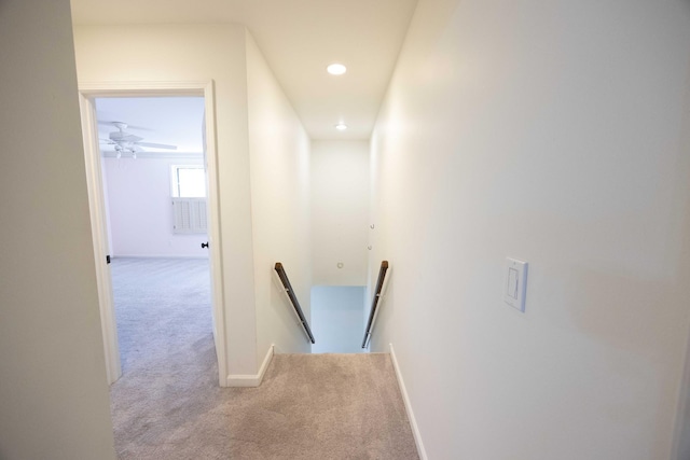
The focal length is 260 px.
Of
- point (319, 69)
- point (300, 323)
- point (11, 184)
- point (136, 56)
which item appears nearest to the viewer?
point (11, 184)

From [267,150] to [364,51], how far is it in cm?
108

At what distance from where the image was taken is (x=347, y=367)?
2.15 m

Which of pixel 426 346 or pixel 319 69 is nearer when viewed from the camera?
pixel 426 346

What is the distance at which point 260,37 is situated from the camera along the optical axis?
5.90ft

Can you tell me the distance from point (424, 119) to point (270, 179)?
4.68 feet

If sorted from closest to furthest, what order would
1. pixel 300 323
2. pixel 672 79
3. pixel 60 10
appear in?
pixel 672 79, pixel 60 10, pixel 300 323

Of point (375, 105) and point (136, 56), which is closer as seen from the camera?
point (136, 56)

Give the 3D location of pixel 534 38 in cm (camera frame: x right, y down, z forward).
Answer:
(40, -41, 55)

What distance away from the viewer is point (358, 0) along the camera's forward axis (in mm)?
1479

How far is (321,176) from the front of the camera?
488 cm

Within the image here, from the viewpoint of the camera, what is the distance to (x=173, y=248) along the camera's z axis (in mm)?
6570

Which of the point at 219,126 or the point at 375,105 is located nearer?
the point at 219,126

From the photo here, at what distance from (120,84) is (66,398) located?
1.90 metres

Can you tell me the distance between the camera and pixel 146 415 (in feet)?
5.43

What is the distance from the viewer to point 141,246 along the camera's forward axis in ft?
21.5

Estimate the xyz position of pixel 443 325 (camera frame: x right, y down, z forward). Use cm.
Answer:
(41, 40, 107)

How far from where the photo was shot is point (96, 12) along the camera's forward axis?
5.11 feet

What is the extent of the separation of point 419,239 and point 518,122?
2.90 ft

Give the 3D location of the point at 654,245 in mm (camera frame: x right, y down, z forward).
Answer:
(408, 20, 339)

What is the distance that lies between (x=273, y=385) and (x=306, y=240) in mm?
2707

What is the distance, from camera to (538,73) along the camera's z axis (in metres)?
0.54

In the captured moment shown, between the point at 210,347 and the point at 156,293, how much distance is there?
236 cm
